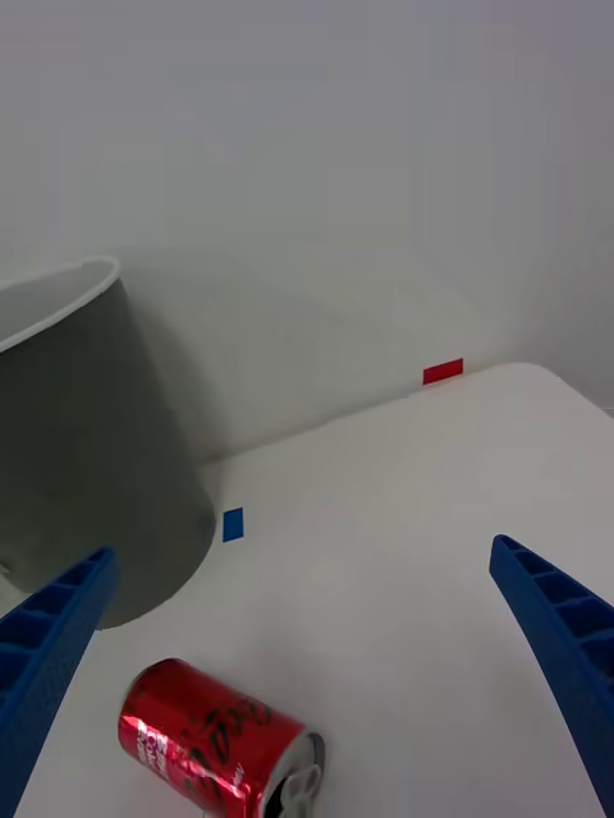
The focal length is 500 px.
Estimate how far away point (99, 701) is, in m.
0.33
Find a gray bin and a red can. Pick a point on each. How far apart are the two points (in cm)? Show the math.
Gray bin: pixel (90, 446), depth ~ 31.1 cm
Red can: pixel (216, 753), depth ~ 23.3 cm
Gap in the image plane ~ 16.7 cm
Depth gap = 31.1 - 23.3 = 7.8 cm
Total distance = sqrt(gap in the image plane**2 + depth gap**2) = sqrt(16.7**2 + 7.8**2) = 18.4 cm
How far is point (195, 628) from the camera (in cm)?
35.8
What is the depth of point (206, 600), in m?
0.38
